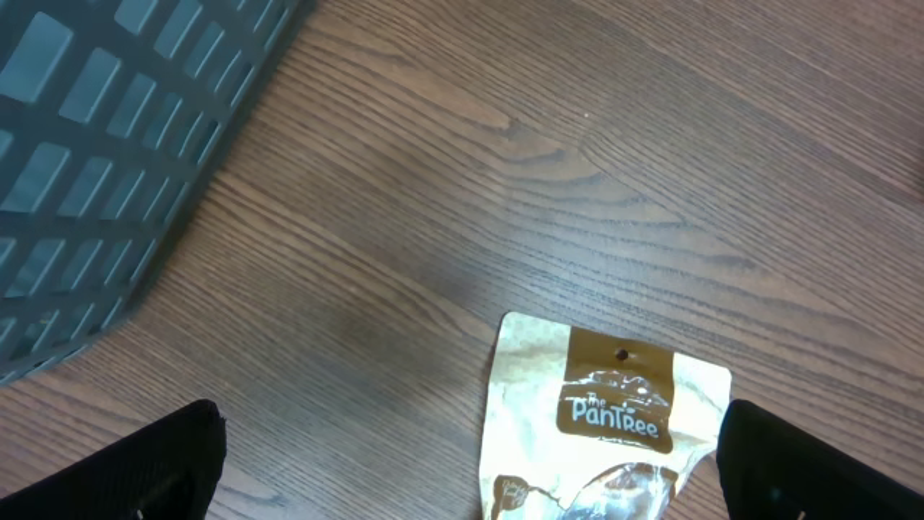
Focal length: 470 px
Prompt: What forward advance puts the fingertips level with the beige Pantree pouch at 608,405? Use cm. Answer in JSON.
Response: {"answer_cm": 14.4}

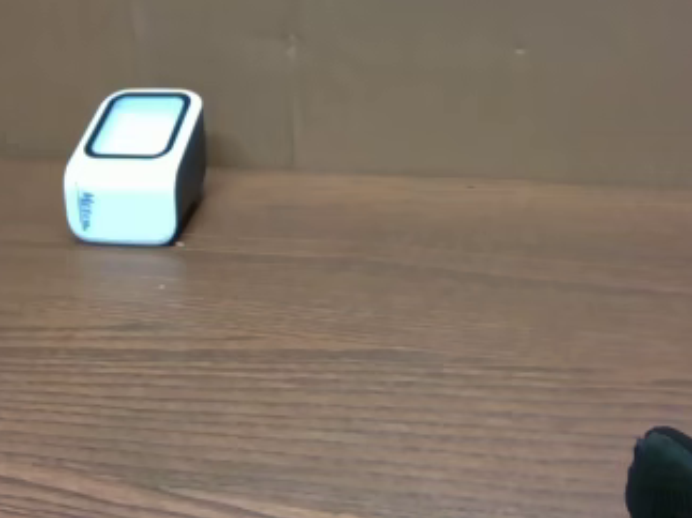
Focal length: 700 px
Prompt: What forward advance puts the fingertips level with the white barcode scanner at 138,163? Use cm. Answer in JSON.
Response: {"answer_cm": 40.9}

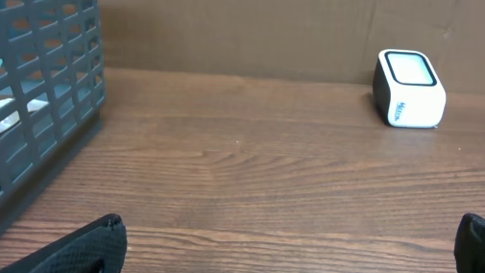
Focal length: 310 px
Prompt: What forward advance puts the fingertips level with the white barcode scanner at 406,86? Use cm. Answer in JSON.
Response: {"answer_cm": 37.5}

